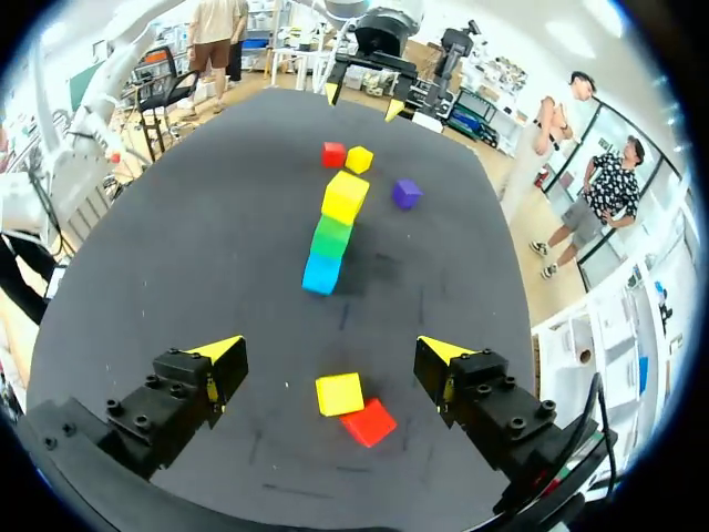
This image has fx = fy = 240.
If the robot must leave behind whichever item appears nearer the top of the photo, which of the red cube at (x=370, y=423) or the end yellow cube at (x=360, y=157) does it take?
the red cube

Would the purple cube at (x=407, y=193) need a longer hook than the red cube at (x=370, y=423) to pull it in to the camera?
yes

